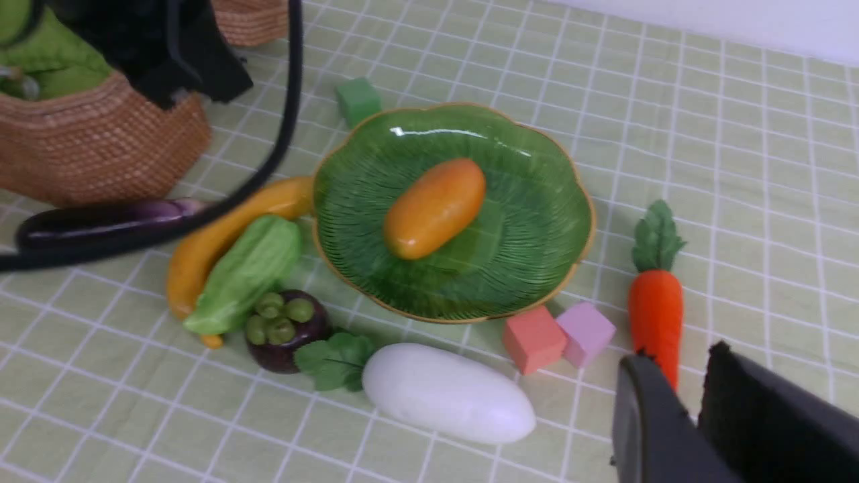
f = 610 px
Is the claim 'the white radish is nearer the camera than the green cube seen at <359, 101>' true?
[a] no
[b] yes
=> b
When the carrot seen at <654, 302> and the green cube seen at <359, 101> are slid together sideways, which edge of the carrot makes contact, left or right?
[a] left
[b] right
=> a
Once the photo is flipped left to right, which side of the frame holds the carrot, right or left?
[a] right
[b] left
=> b
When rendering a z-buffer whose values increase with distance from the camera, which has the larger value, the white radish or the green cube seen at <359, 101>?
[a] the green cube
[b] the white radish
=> a
